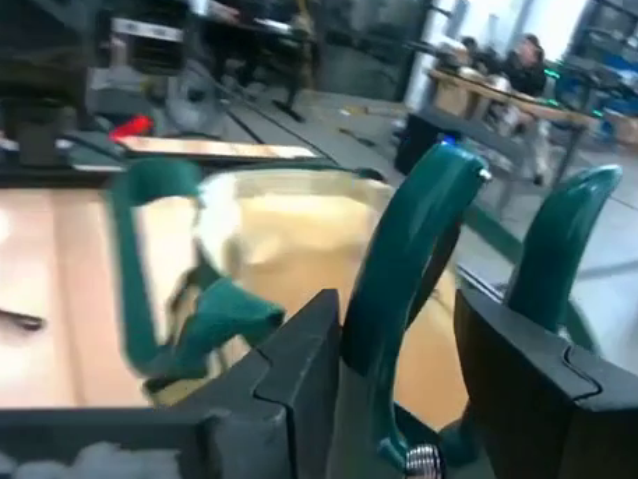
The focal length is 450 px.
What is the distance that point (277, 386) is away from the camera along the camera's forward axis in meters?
0.06

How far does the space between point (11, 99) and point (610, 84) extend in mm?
4853

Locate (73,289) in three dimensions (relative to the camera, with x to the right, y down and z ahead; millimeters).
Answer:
(-182, 37, 358)

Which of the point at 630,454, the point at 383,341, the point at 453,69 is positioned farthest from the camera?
the point at 453,69

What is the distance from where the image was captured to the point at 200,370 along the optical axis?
11.4 cm

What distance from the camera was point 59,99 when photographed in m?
0.47

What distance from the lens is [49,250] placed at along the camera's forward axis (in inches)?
15.55

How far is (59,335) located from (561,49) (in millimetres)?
5006

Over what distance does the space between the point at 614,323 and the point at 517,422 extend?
2.68 meters

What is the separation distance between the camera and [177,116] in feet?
9.70

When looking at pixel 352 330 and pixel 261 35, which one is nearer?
pixel 352 330

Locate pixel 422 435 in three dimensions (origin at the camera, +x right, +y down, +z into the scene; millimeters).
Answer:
(24, 45, 104)

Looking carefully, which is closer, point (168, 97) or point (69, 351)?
point (69, 351)

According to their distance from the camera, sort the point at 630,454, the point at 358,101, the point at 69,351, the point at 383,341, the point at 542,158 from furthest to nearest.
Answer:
the point at 358,101 → the point at 542,158 → the point at 69,351 → the point at 383,341 → the point at 630,454

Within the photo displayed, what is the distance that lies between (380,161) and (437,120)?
54.2cm

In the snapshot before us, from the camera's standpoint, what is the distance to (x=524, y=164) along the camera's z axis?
3.17m

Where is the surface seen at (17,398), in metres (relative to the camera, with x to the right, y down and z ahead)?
(-0.166, 0.088, 0.268)

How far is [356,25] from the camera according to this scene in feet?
15.08

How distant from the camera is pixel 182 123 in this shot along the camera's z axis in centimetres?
296.2

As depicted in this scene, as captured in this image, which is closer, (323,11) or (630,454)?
(630,454)

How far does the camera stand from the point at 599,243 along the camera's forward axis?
10.535ft

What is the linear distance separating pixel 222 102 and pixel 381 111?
183.5 centimetres

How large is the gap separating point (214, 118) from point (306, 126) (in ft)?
3.25
